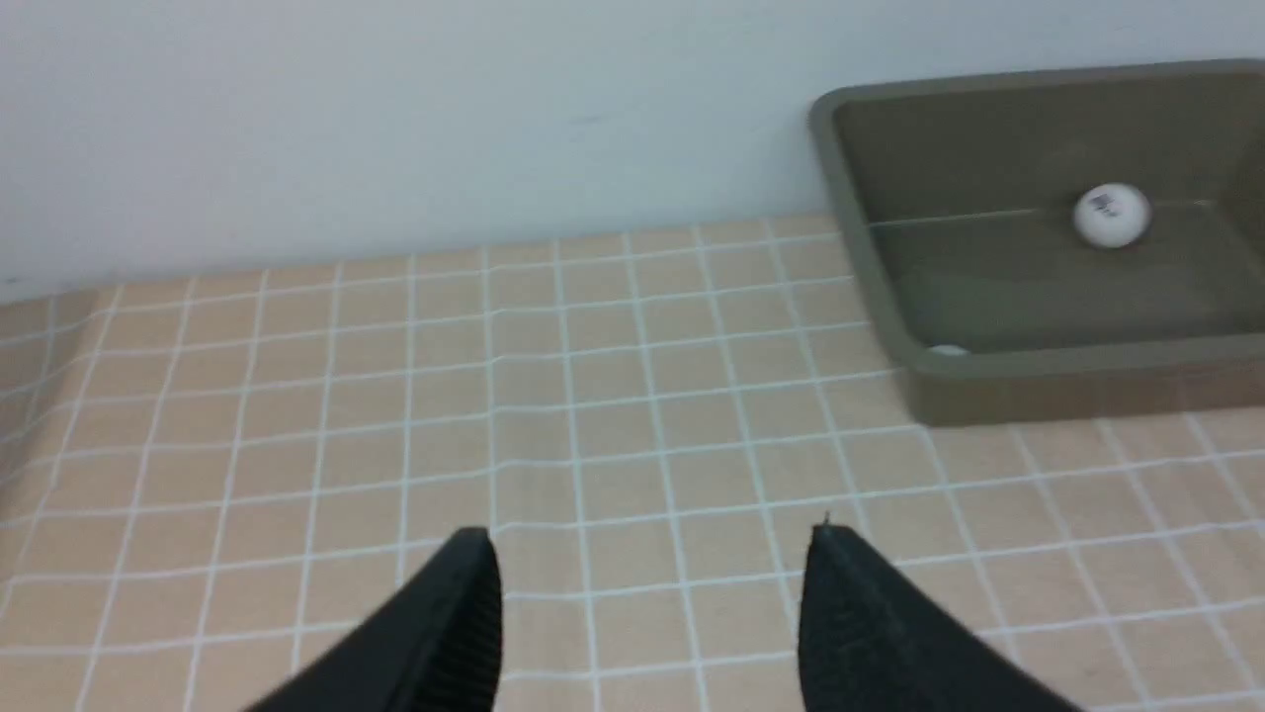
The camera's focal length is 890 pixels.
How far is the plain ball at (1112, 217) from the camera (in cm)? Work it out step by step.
True size ≈ 4.1 cm
Endpoints: (1112, 183), (1112, 247)
Size in pixels = 247 - 183 = 64 px
Depth = focal length * true size / size in pixels = 890 * 4.1 / 64 = 57.0 cm
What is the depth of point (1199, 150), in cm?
57.8
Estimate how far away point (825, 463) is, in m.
0.48
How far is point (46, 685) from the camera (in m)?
0.41
